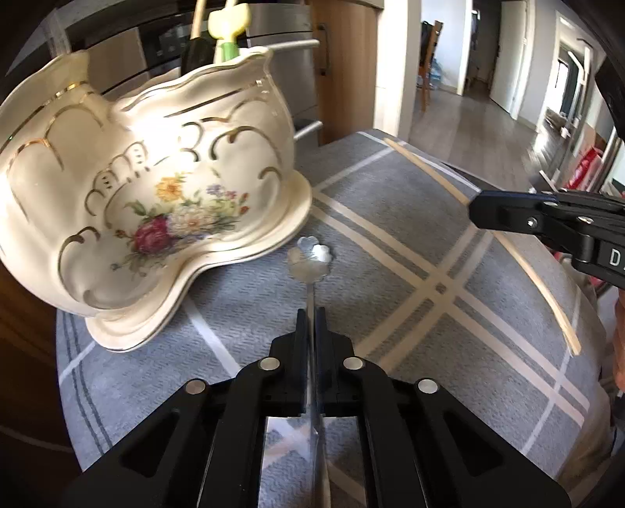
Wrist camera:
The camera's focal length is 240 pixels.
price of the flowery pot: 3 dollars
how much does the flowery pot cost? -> 3 dollars
Find the difference in distance from the camera, the chopstick located at (x=520, y=258) versus the spot at (x=111, y=298). Measure in mm. No need to be exact. -> The chopstick located at (x=520, y=258) sits 61mm further back.
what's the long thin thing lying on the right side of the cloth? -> it's a thin wooden stick that looks like a chopstick.
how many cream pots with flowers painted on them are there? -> there is one.
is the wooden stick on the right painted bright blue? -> no, it's a plain light wood colour.
